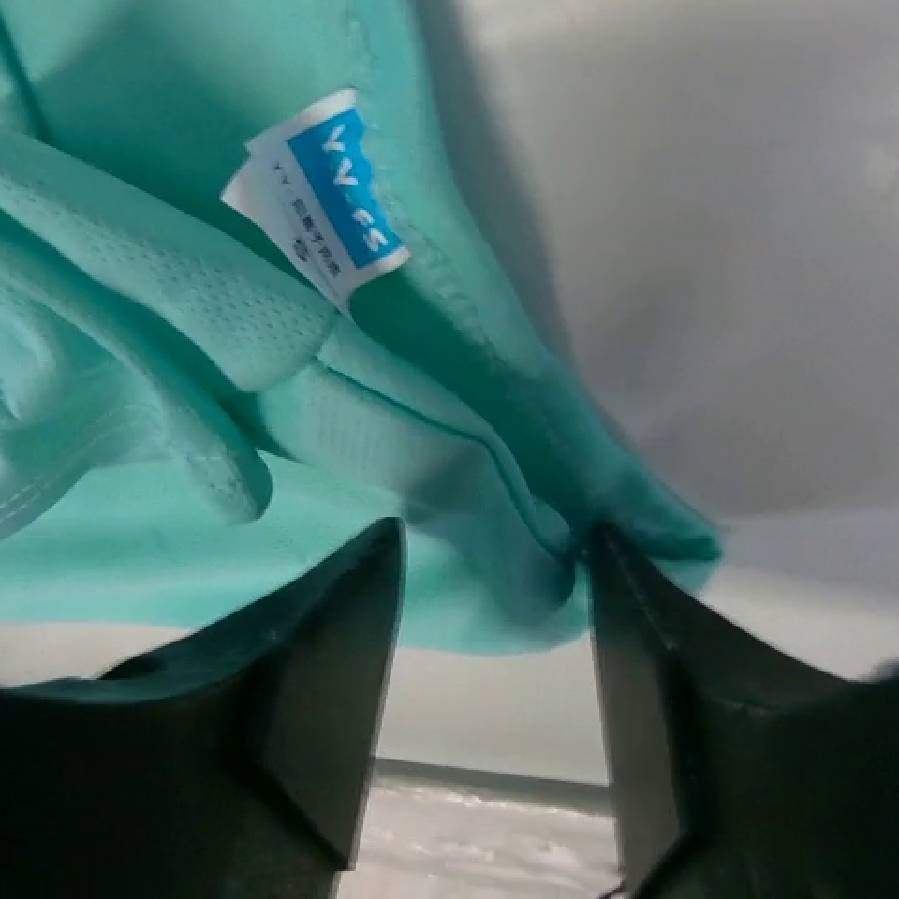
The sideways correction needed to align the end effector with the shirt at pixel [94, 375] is 6 cm to the left.
